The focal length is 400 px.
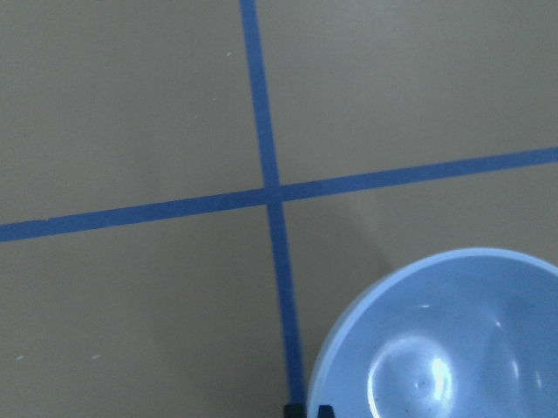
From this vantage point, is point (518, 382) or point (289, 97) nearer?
point (518, 382)

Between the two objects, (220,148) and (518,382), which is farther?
(220,148)

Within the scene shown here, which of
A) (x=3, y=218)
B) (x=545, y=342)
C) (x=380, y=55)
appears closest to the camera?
(x=545, y=342)

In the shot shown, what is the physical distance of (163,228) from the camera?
236 millimetres

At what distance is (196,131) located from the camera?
0.796ft

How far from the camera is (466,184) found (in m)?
0.258

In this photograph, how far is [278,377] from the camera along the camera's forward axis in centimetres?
23.5

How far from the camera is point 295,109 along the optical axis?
250 mm

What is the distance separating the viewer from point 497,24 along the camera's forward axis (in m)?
0.271

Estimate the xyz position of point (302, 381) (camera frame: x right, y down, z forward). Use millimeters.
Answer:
(14, 100, 237)

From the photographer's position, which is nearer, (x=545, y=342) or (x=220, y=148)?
(x=545, y=342)

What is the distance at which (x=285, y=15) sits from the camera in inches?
10.03

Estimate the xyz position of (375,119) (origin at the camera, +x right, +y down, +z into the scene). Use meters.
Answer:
(0.061, -0.057, 0.255)

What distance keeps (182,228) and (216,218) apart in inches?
0.81

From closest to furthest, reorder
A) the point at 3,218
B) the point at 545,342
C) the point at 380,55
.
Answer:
the point at 545,342
the point at 3,218
the point at 380,55

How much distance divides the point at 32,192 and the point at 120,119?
6.5cm

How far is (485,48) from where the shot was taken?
26.8 centimetres

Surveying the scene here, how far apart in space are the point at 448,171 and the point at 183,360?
19.8 cm

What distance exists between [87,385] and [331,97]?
0.220 metres

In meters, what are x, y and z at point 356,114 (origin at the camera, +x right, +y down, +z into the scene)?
(0.048, -0.060, 0.254)

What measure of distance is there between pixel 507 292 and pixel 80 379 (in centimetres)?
22.7

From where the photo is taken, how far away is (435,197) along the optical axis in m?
0.255

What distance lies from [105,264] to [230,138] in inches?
4.06
